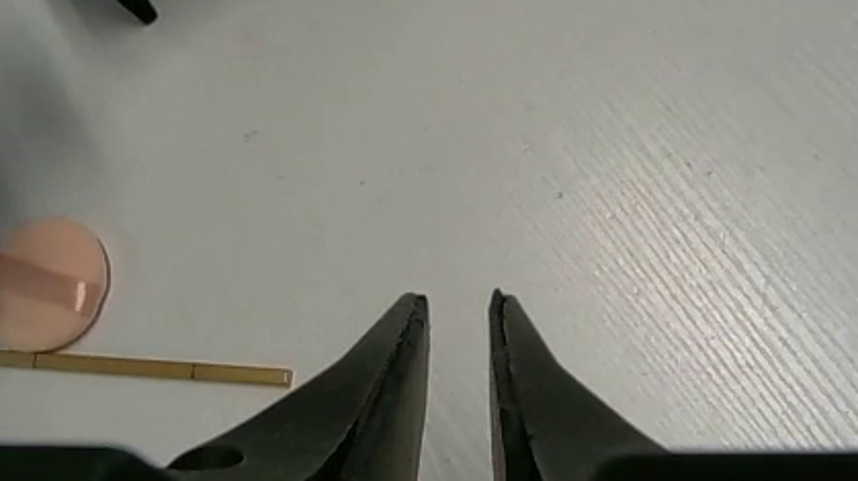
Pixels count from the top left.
> Were the peach-pink disc exchanged with an item placed at the very middle of the picture, in which direction, right or left, would the peach-pink disc be carried?
right
> If the image were rotated by four quarter turns, would the peach-pink disc sit on the right or left?
left
